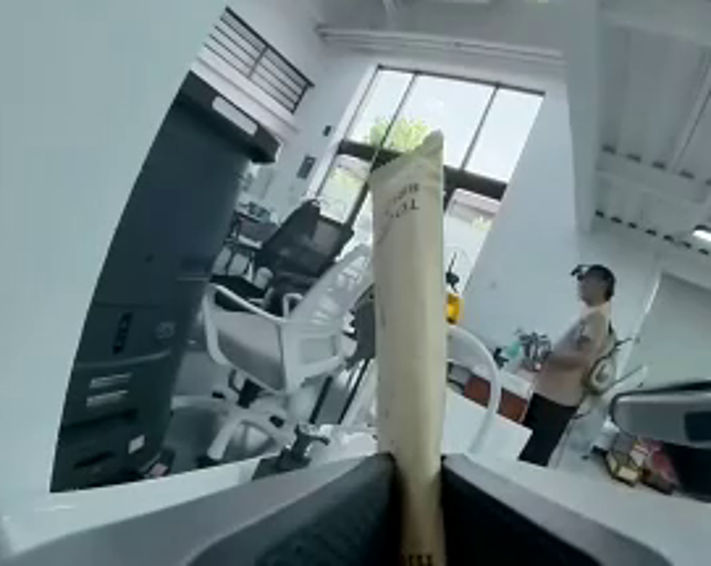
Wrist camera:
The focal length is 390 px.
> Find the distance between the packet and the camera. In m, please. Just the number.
0.10
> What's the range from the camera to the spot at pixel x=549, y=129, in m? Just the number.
5.02
